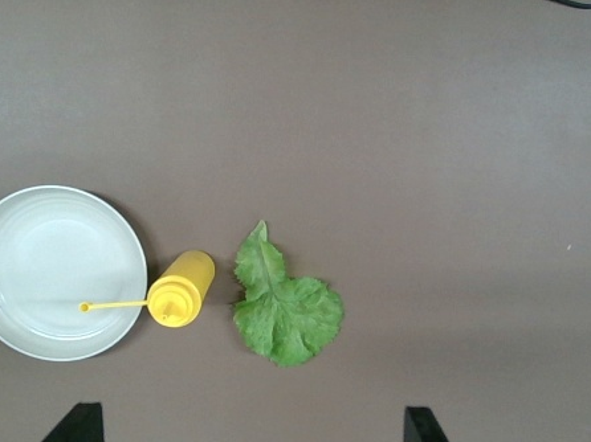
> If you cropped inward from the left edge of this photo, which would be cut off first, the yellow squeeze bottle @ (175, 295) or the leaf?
The yellow squeeze bottle
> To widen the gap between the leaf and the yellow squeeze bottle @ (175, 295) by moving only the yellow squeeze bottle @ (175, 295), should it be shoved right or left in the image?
Left
